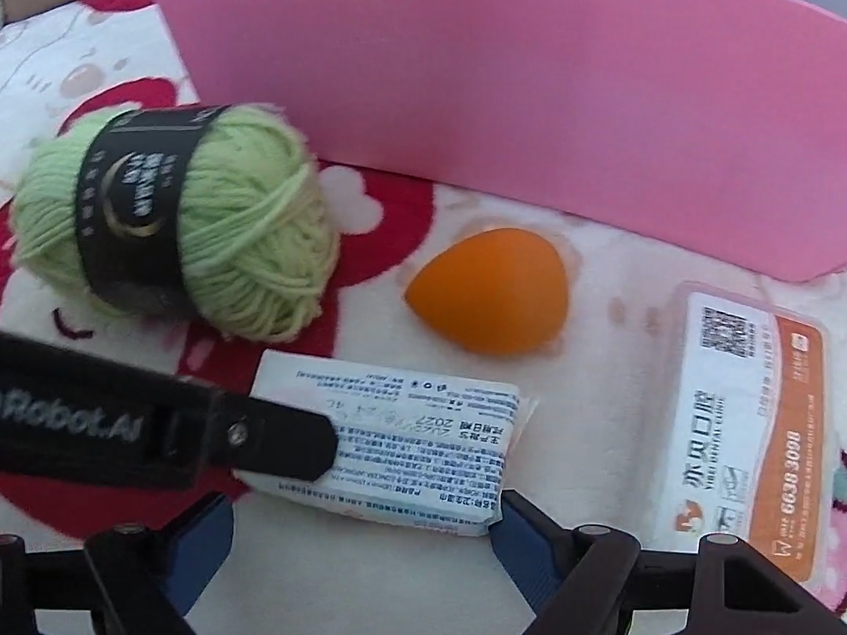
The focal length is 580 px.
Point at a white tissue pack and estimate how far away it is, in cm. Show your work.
Pixel: (404, 448)
Opposite edges: (370, 521), (393, 369)
Size in the image = √((393 − 370)² + (521 − 369)²) = 154 px
Actual size ≈ 3.9 cm
Depth = focal length × actual size / size in the image = 580 × 3.9 / 154 = 14.7 cm
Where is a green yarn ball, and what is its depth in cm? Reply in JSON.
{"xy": [176, 221], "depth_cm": 15.6}
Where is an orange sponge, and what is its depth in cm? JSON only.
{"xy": [490, 292], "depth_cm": 17.0}
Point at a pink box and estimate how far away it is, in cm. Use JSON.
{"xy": [561, 88], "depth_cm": 16.1}
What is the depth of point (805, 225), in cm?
15.3
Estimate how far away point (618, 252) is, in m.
0.200
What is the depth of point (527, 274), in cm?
16.6
